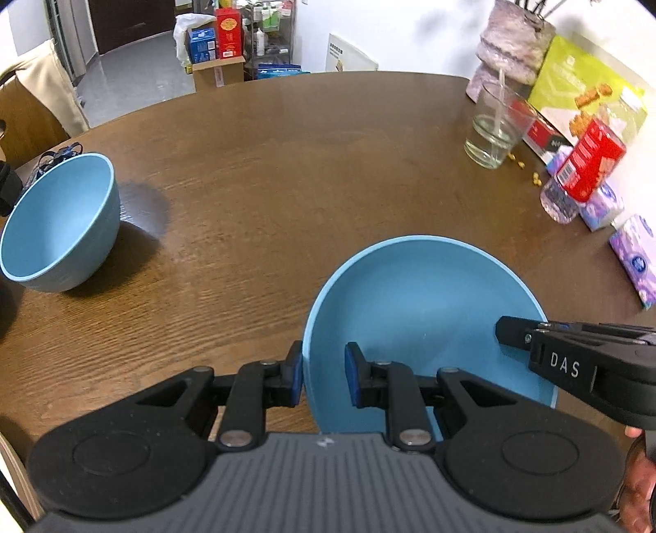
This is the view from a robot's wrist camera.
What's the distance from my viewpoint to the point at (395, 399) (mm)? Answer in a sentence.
The z-distance from the camera to the point at (395, 399) is 81 mm.

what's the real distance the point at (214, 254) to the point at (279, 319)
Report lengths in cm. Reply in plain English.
Straight-line distance, the point at (214, 254) to the point at (279, 319): 8.9 cm.

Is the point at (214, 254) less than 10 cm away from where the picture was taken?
Nope.

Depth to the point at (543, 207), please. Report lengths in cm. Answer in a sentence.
Looking through the camera, the point at (543, 207) is about 36.4 cm away.

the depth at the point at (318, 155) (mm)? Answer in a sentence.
The point at (318, 155) lies at roughly 353 mm from the camera.

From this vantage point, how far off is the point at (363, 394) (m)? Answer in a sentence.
From the viewpoint of this photo, the point at (363, 394) is 0.102 m away.

